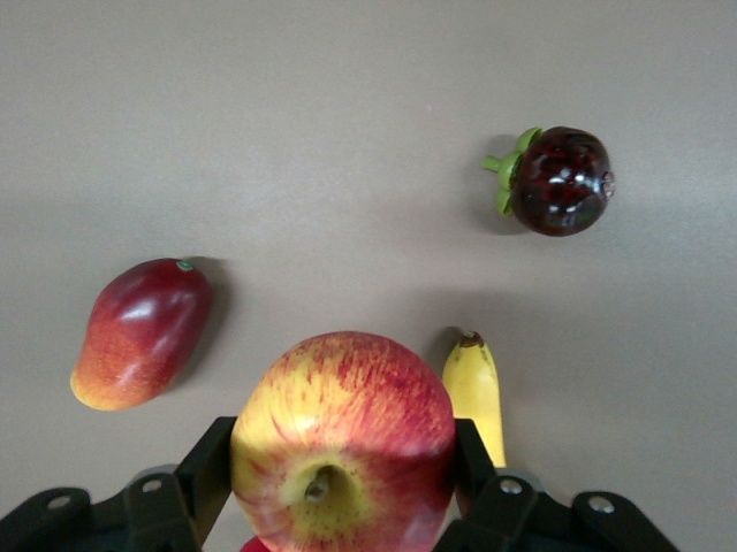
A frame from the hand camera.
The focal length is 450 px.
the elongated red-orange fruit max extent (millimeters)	111
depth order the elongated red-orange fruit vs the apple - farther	elongated red-orange fruit
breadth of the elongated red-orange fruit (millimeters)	64
